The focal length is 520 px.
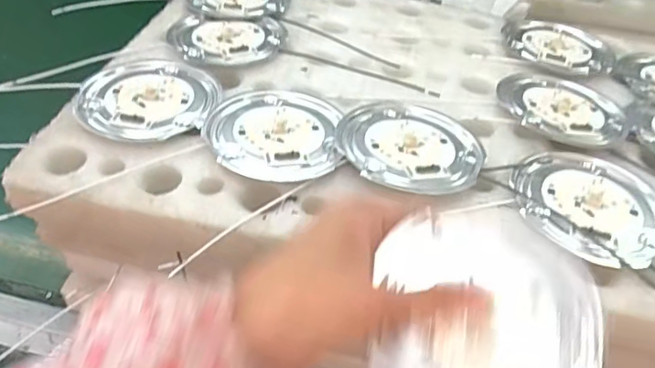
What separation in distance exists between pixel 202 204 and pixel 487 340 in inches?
7.45

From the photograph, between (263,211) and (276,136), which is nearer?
(263,211)

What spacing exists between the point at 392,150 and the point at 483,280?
0.140 metres

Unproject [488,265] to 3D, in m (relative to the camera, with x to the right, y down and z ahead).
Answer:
(0.078, 0.039, 0.251)

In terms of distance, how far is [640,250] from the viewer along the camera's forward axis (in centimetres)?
32.4

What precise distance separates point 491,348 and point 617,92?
1.099 ft

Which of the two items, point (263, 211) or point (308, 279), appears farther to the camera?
point (263, 211)

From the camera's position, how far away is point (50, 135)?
1.217 ft

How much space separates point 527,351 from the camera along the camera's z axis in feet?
0.756

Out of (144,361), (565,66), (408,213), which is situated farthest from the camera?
(565,66)

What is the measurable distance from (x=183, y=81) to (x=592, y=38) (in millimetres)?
392

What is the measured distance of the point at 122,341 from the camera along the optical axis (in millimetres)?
188

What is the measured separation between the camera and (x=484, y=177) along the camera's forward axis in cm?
36.6

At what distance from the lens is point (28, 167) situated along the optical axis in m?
0.351

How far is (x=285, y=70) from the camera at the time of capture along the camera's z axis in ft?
1.472

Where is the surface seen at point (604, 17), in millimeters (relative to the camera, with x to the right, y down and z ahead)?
(481, -288, 908)

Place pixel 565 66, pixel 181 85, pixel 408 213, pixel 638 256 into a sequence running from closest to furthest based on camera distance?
1. pixel 408 213
2. pixel 638 256
3. pixel 181 85
4. pixel 565 66

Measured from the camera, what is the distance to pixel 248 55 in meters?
0.457

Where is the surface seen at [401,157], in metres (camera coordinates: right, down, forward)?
(0.051, -0.018, 0.362)

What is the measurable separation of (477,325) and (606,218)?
0.525ft

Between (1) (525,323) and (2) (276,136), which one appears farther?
(2) (276,136)

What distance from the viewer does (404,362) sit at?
0.237m

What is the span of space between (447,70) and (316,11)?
6.24 inches
